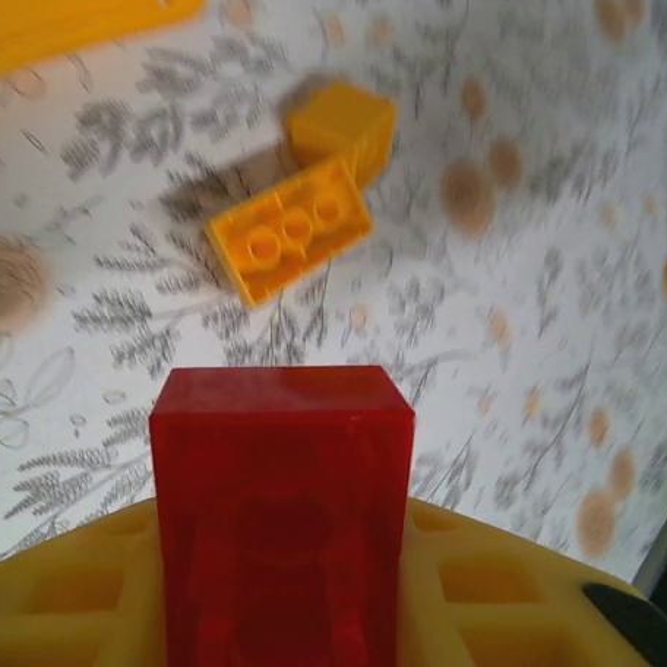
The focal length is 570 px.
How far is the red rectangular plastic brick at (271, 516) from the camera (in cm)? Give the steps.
True size ≈ 3.1 cm
Edge pixels: (160, 516), (404, 516)
Apparent size = 404 − 160 = 244 px
Depth = focal length × true size / apparent size = 570 × 3.1 / 244 = 7.2 cm
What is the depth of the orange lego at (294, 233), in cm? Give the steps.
True size ≈ 3.2 cm
Edge pixels: (271, 189), (314, 269)
Apparent size = √((314 − 271)² + (269 − 189)²) = 91 px
Depth = focal length × true size / apparent size = 570 × 3.2 / 91 = 20.0 cm
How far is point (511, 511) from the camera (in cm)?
28.5
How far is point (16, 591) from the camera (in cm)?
6.4
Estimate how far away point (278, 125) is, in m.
0.227
